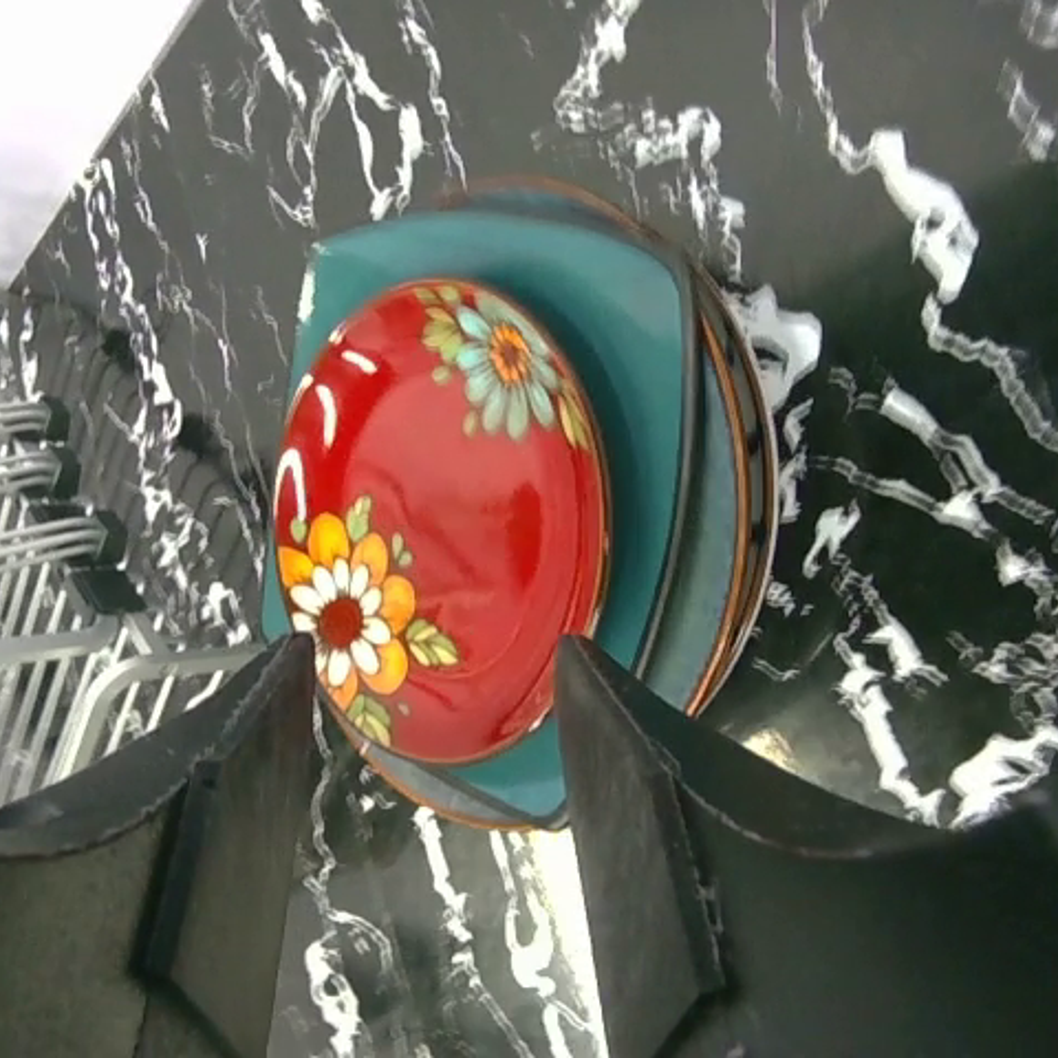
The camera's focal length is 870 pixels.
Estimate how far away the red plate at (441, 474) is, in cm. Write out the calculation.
Real size ≈ 15.3 cm
Edges: (441, 281), (441, 763)
Size in the image = 763 − 281 = 482 px
Distance = focal length × real size / size in the image = 870 × 15.3 / 482 = 27.6 cm
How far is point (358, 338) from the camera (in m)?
0.30
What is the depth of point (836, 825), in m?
0.07
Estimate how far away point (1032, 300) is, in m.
0.22
